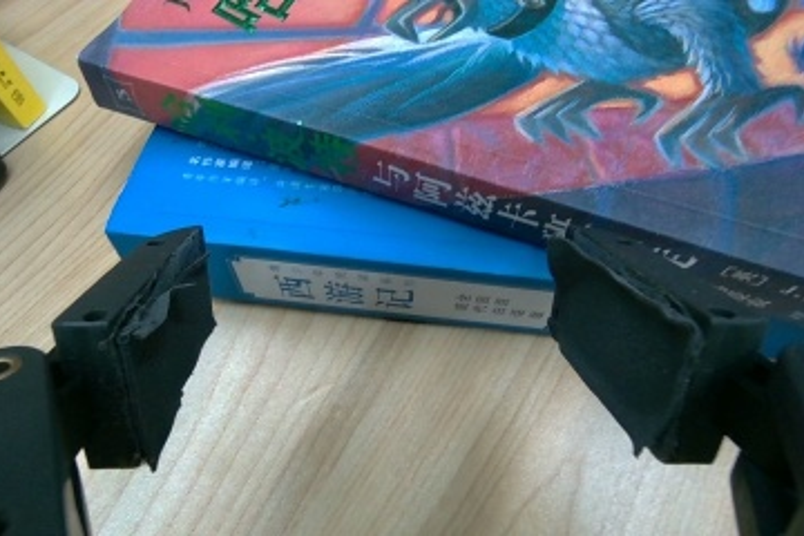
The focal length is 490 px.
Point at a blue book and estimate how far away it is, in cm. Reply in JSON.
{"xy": [324, 224], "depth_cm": 12.1}
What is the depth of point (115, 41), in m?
0.14
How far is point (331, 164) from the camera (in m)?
0.12
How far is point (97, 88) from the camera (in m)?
0.14
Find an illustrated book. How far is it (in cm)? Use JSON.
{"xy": [503, 115], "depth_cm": 11.1}
